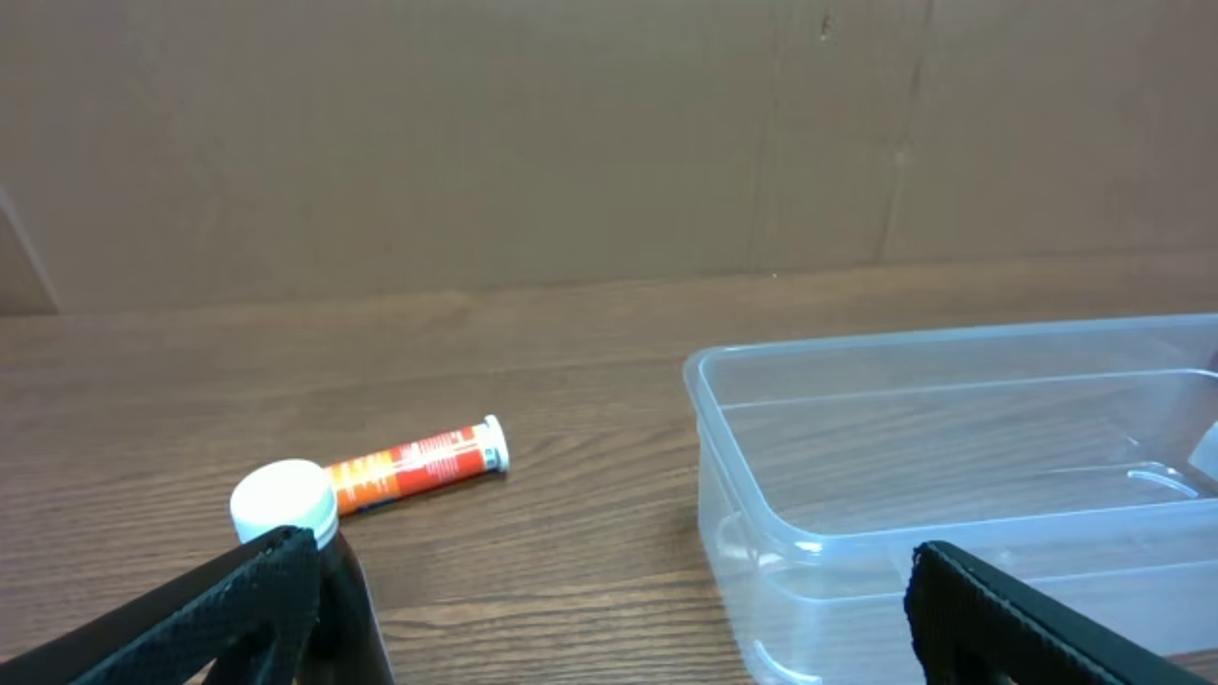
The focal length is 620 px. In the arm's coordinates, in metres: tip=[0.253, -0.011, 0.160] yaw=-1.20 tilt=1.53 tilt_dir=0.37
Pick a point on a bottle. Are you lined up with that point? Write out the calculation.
Bottle: at (286, 493)
Going straight down, the gripper lands: below the picture
Offset right in the picture ≈ -0.104 m
Offset up in the picture ≈ 0.082 m
Picture right, in the arm's axes = (cos(yaw), sin(yaw)) = (cos(-1.20), sin(-1.20)) = (0.362, -0.932)
Picture up, in the arm's axes = (-sin(yaw), cos(yaw)) = (0.932, 0.362)
Move = offset right · picture right + offset up · picture up = -0.104 · (0.362, -0.932) + 0.082 · (0.932, 0.362) = (0.039, 0.127) m
New position = tip + move = (0.253, -0.011) + (0.039, 0.127) = (0.292, 0.116) m
Distance to move = √(0.039² + 0.127²) = 0.133 m
Lined up (within 0.02 m)? 0.133 ≥ 0.02, so no
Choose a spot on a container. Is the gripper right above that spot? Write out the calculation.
Container: at (1003, 438)
Going straight down, the gripper lands: below the picture
Offset right in the picture ≈ 0.227 m
Offset up in the picture ≈ 0.221 m
Picture right, in the arm's axes = (cos(yaw), sin(yaw)) = (cos(-1.20), sin(-1.20)) = (0.362, -0.932)
Picture up, in the arm's axes = (-sin(yaw), cos(yaw)) = (0.932, 0.362)
Move = offset right · picture right + offset up · picture up = 0.227 · (0.362, -0.932) + 0.221 · (0.932, 0.362) = (0.288, -0.132) m
New position = tip + move = (0.253, -0.011) + (0.288, -0.132) = (0.541, -0.143) m
Distance to move = √(0.288² + (-0.132)²) = 0.317 m
Lined up (within 0.02 m)? 0.317 ≥ 0.02, so no
